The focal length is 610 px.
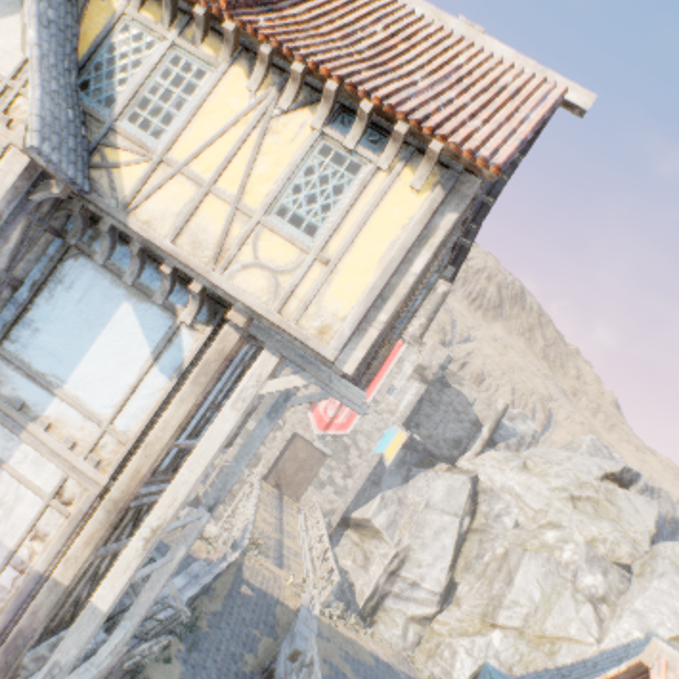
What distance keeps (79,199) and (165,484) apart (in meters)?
4.53

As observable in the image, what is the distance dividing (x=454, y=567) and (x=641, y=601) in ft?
36.7

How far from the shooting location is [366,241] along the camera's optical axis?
774cm

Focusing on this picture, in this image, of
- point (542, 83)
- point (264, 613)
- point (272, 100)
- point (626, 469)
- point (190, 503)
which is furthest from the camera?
point (626, 469)

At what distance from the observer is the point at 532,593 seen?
36.2m

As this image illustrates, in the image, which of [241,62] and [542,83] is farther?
[542,83]

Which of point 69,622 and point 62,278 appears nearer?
point 62,278

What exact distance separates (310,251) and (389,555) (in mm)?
36743

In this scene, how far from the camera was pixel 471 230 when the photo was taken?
37.5 feet

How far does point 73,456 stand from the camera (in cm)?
801

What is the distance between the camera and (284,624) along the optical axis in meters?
21.0

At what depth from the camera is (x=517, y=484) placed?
4355cm

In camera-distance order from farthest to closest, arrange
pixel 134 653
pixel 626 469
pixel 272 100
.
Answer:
pixel 626 469
pixel 134 653
pixel 272 100

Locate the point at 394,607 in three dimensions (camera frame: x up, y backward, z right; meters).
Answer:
(-17.21, -38.97, 3.53)

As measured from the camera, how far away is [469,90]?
9108 mm

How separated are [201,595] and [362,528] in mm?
24015

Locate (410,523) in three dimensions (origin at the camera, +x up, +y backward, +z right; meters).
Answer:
(-12.72, -42.15, 4.86)

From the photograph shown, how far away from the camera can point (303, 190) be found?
7899 millimetres

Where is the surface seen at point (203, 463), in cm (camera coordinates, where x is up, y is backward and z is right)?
(-160, -778, -175)

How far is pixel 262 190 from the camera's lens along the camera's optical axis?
793 centimetres

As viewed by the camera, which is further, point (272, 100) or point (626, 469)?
point (626, 469)

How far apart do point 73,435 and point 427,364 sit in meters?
36.3

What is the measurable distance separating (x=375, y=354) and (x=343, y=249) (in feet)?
6.11
